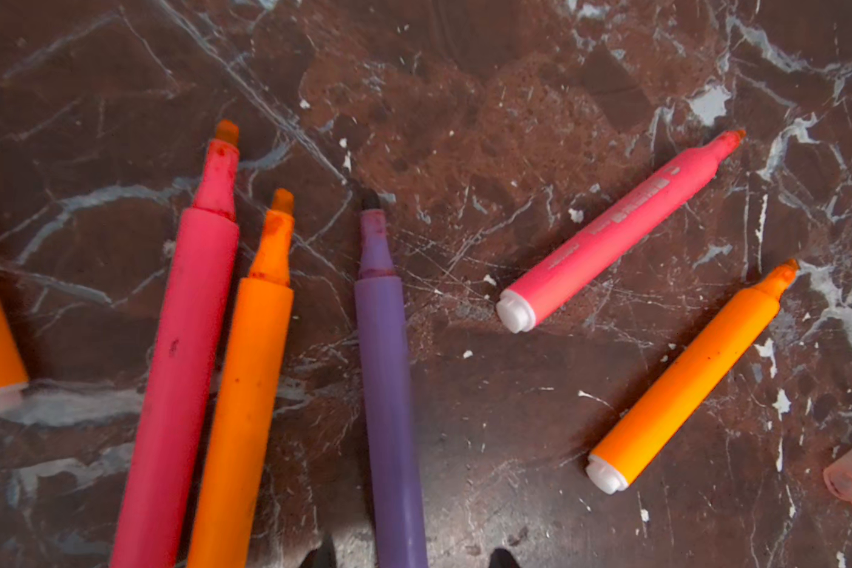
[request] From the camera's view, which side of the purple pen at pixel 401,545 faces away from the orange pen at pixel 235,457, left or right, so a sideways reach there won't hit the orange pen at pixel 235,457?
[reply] right
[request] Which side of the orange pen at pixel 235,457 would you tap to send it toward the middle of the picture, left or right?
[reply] left
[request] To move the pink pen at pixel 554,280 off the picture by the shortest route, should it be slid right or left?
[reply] right
